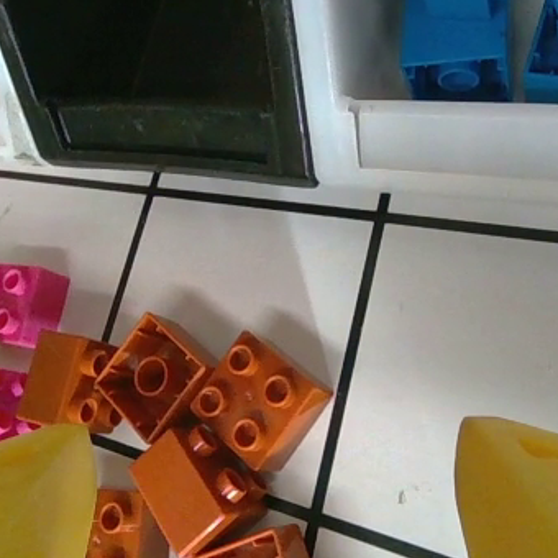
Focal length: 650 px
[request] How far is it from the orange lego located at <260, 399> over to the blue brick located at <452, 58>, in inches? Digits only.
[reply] 4.7
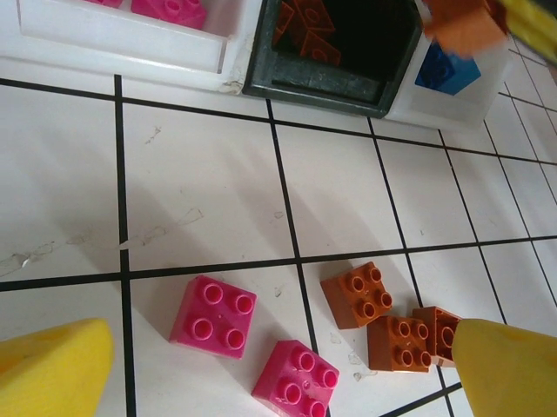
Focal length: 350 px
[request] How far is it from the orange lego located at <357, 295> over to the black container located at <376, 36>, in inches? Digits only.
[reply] 7.5
